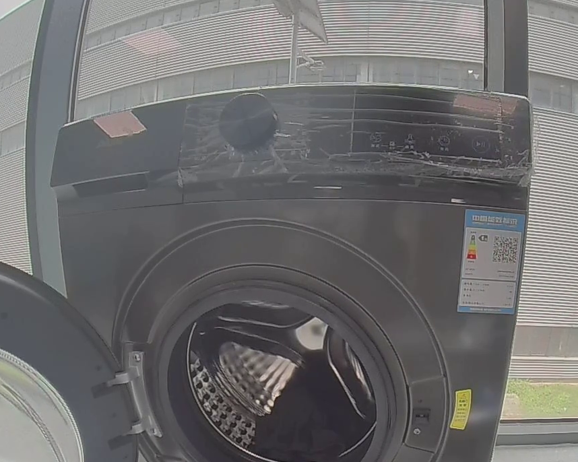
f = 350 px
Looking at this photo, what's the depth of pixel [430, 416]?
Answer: 35 centimeters.
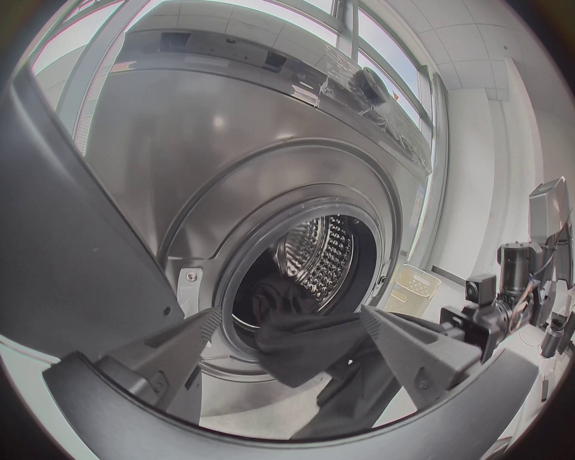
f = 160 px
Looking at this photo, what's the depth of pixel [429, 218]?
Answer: 151 centimeters.
